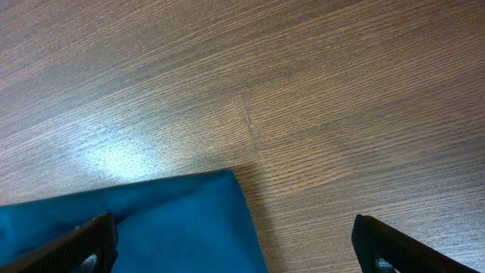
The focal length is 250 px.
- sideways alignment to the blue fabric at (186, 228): 2.1 inches to the left
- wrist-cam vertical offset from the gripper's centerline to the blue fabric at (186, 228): 4.3 inches down
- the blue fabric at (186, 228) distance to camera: 9.4 inches
